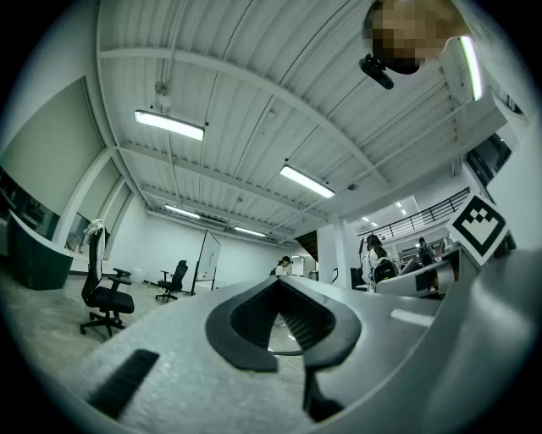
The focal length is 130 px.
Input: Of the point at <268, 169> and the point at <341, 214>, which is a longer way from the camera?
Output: point at <341, 214>
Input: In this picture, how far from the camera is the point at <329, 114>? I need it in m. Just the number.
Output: 1.37
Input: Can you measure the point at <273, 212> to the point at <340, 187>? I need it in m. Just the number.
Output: 1.97
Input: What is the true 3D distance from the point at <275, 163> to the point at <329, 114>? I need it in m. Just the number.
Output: 1.17
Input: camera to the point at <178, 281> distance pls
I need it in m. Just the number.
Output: 2.58
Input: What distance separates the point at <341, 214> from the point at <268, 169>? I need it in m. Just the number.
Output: 2.26
